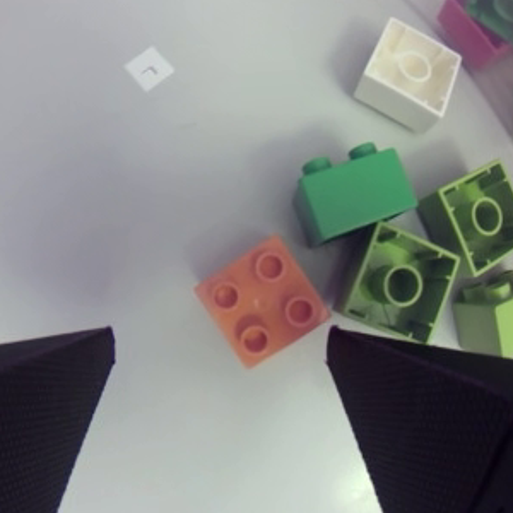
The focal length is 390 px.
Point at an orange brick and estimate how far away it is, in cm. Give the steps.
Position in the image: (262, 300)
Edges: (235, 261), (289, 343)
Span in pixels = √((289 − 235)² + (343 − 261)²) = 98 px
Physical span ≈ 3.0 cm
Distance = focal length × physical span / span in pixels = 390 × 3.0 / 98 = 11.9 cm
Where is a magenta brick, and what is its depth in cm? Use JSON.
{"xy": [483, 48], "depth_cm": 11.7}
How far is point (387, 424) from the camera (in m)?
0.072
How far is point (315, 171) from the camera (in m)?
0.111
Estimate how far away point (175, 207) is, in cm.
14.3
